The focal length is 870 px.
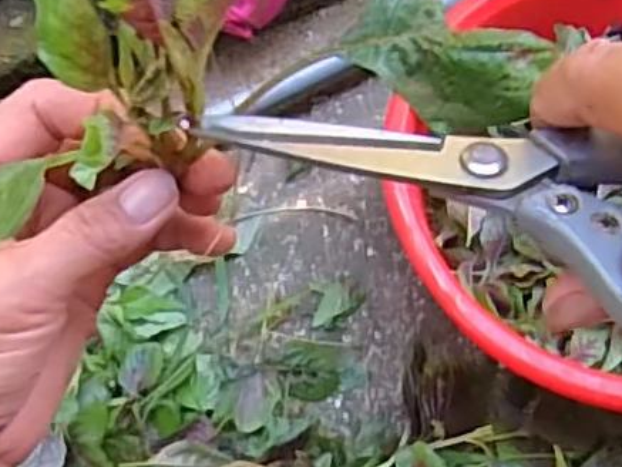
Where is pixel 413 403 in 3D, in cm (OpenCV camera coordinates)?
(7.0, 11.5, 58.6)

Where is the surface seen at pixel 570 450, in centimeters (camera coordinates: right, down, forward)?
(17.9, 15.0, 59.0)

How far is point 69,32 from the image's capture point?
22.5 cm

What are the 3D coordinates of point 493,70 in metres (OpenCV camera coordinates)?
(0.054, -0.048, 0.252)

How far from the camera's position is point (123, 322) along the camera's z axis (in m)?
0.662

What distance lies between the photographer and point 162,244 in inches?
13.12

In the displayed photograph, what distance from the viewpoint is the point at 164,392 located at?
0.650 m

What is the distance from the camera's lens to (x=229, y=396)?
65.8cm

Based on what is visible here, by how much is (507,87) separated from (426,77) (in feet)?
0.080

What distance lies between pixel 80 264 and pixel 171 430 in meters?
0.397

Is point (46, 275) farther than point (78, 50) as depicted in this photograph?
Yes

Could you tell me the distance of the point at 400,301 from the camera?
69.0 centimetres

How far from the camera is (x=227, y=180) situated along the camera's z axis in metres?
0.297

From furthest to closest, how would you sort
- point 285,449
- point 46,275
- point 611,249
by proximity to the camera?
point 285,449, point 46,275, point 611,249

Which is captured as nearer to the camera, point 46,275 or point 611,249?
point 611,249

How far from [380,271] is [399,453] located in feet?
0.563

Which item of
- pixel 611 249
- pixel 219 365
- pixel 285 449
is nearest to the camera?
pixel 611 249

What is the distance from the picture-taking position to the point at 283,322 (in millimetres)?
688

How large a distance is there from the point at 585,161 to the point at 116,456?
48.3 cm

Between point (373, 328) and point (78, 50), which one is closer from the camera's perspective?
point (78, 50)

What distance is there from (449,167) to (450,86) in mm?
33

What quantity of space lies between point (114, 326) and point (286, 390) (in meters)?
0.137

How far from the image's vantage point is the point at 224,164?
0.969ft
